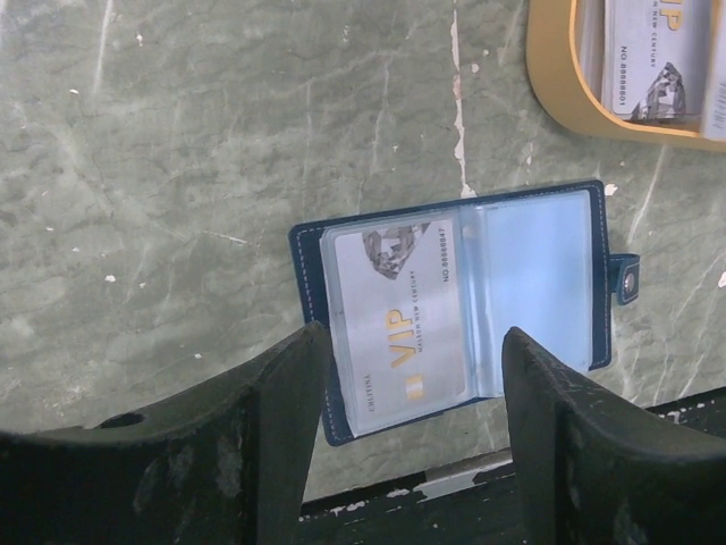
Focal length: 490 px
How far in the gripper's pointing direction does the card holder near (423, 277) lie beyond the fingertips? 5.8 cm
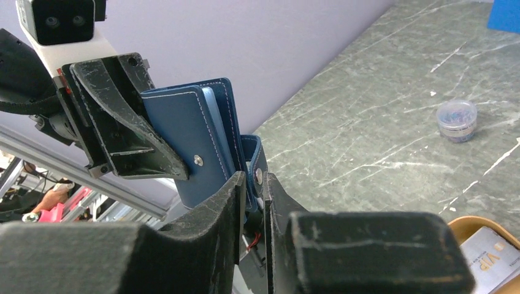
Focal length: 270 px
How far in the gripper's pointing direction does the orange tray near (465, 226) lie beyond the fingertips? 7.8 cm
